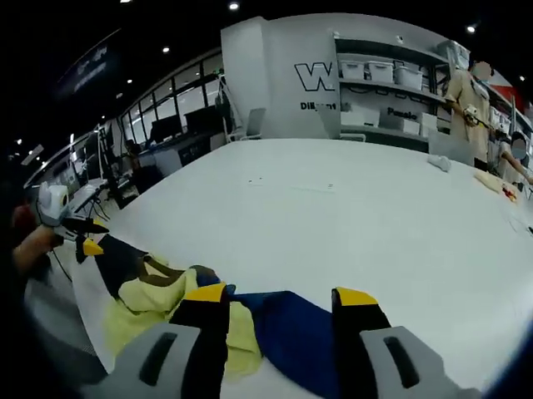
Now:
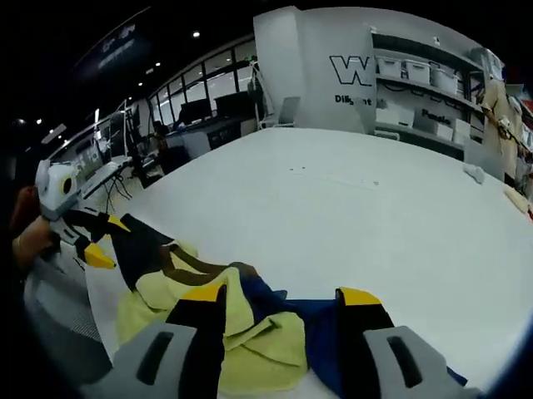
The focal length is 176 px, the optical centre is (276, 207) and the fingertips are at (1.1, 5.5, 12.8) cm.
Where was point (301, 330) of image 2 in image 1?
[249, 319]
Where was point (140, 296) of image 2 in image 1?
[122, 302]
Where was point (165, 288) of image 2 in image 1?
[141, 291]
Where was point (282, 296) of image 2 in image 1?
[231, 290]
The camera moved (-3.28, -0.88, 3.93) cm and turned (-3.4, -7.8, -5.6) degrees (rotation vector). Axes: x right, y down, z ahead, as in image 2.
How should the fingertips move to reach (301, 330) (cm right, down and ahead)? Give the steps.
In image 1: (249, 319)
Lens distortion: too large to triangulate
Depth by eye ~ 14.5 cm
Right of the camera ~ 2.5 cm
Down from the camera ~ 12.4 cm
Offset = (right, down, depth) - fingertips = (2.5, 12.4, 14.5) - (1.1, 5.5, 12.8) = (1.4, 6.9, 1.7) cm
Between the fingers? no
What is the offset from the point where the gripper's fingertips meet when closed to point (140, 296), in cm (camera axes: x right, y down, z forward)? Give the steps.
In image 1: (122, 302)
Lens distortion: too large to triangulate
Depth by eye ~ 17.3 cm
Right of the camera ~ -19.9 cm
Down from the camera ~ 12.9 cm
Offset = (right, down, depth) - fingertips = (-19.9, 12.9, 17.3) - (1.1, 5.5, 12.8) = (-21.0, 7.4, 4.5) cm
Between the fingers? no
